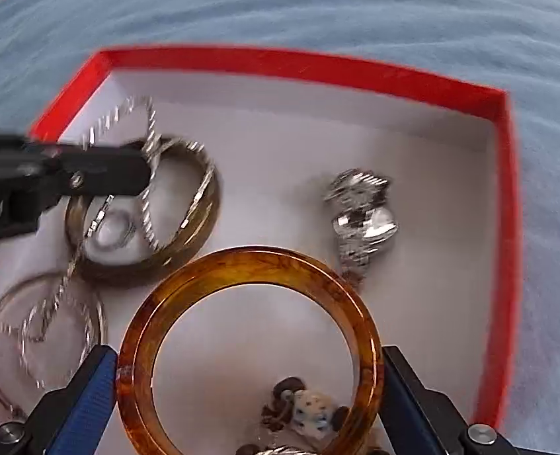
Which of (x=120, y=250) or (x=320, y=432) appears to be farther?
(x=120, y=250)

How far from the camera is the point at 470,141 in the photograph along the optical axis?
16.0 cm

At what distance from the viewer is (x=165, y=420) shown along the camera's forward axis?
0.413 ft

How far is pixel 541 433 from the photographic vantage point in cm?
10.2

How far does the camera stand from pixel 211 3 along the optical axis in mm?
277

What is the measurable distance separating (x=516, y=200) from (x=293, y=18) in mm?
200

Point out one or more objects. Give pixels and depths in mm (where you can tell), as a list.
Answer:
- silver watch [358,213]: 151 mm
- amber bangle [256,267]
- red box [504,215]: 121 mm
- silver chain [151,125]
- dark bangle [199,221]

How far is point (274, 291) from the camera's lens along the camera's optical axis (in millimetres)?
148

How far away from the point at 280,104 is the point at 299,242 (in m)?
0.072

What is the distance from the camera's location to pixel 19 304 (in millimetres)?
156

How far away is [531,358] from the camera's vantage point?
11.6 cm

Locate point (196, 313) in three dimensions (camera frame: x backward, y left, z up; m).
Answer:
(-0.147, 0.031, -0.032)

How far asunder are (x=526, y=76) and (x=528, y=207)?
0.335 ft

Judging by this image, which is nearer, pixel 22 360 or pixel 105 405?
pixel 105 405

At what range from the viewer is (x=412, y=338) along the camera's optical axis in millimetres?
131

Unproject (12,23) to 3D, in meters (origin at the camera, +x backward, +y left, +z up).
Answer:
(-0.339, 0.289, 0.232)

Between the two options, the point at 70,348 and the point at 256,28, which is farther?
the point at 256,28
